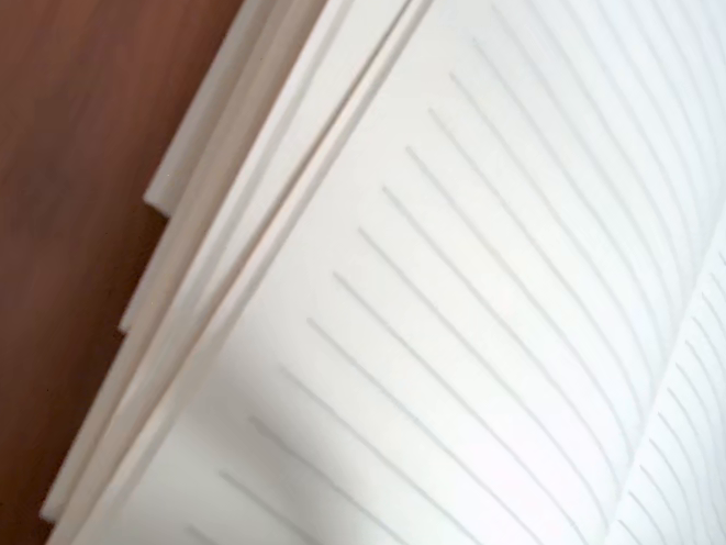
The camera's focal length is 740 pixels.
By how much does the camera's distance to the spot at pixel column 380, row 390 exceed its distance to the spot at pixel column 108, row 100?
=> 2.2cm
Depth-wise, how much farther is the spot at pixel column 511, row 125 than the spot at pixel column 321, row 332?
=> 3.0cm
From where this photo was taken, how far away is the spot at pixel column 309, row 391?
=> 12.1cm
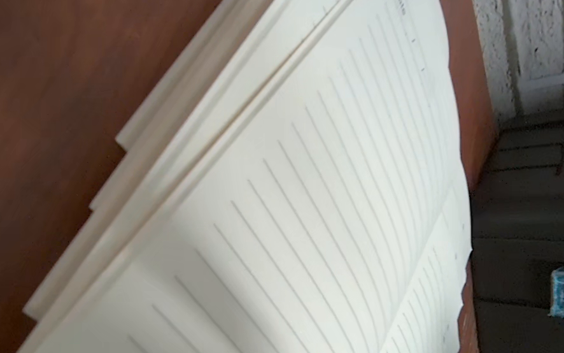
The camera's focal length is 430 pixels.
By how much does the camera's distance to the spot at pixel column 537, row 325 exceed its distance to the spot at pixel column 37, row 345?
=> 28.7cm
Depth-wise, how much farther is the spot at pixel column 310, row 351 than the spot at pixel column 88, row 153?
=> 3.9cm
From where this photo was taken, how far away is the spot at pixel column 285, row 0?
=> 15.0cm
